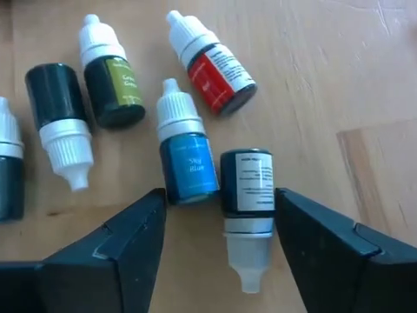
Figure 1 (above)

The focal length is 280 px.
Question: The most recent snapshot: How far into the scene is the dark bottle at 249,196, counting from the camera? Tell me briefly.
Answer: Approximately 9.4 cm.

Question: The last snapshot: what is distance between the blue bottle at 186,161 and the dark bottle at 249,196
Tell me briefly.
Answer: 2.4 cm

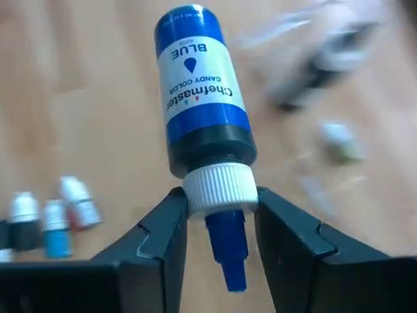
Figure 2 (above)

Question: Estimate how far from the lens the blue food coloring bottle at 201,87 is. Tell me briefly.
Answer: Somewhere near 10.9 cm.

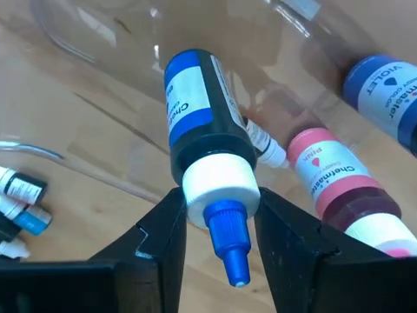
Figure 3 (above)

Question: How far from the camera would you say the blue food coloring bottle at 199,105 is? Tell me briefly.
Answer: The blue food coloring bottle at 199,105 sits about 11.7 cm away.

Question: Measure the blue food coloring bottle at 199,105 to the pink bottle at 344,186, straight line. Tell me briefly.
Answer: Approximately 8.8 cm.

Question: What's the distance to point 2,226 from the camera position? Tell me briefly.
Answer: About 21.5 cm.

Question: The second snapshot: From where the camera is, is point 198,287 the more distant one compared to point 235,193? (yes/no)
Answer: Yes

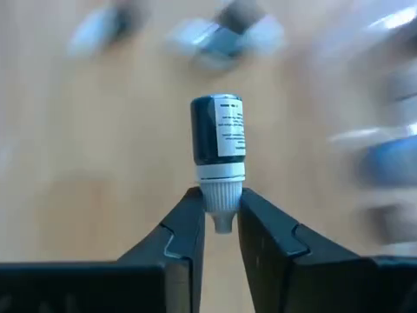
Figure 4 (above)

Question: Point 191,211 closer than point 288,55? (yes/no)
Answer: Yes

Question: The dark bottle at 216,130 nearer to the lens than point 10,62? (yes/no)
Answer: Yes

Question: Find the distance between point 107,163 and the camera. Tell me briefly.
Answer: It's 18.1 cm away.

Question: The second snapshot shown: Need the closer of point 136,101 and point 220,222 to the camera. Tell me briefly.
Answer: Point 220,222 is closest.

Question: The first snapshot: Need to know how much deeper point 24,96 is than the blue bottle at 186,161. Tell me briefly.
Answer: The gap is 2.0 cm.

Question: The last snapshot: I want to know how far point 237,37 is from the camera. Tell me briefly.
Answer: About 21.1 cm from the camera.

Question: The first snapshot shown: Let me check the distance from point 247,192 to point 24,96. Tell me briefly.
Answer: It's about 10.0 cm.

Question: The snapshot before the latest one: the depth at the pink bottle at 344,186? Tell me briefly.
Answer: Somewhere near 14.8 cm.

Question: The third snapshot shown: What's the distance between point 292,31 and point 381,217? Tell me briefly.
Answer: 11.2 cm

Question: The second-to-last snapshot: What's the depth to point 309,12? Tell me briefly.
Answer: I'd estimate 16.3 cm.

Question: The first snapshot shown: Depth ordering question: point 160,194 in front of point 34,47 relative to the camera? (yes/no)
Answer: Yes

